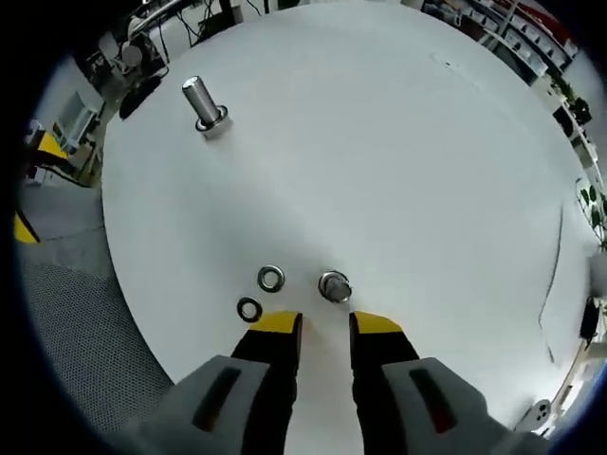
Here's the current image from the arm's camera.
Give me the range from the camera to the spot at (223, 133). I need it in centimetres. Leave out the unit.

16.9

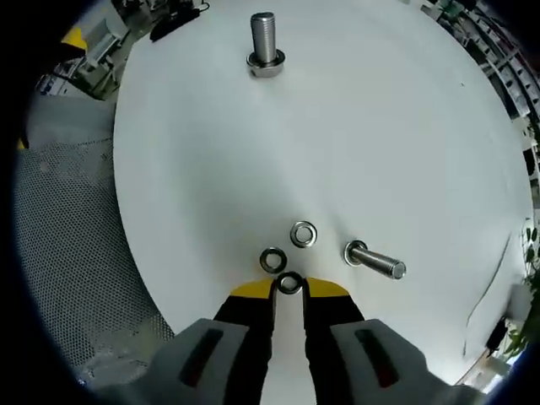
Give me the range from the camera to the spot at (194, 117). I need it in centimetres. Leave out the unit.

13.8

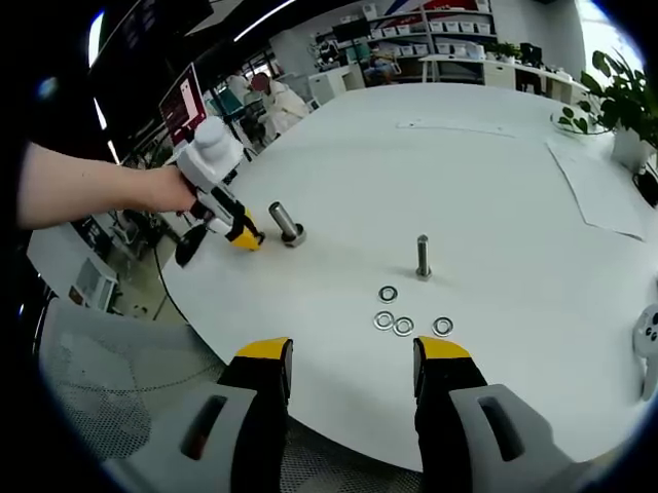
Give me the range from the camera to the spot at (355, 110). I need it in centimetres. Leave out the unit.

65.4

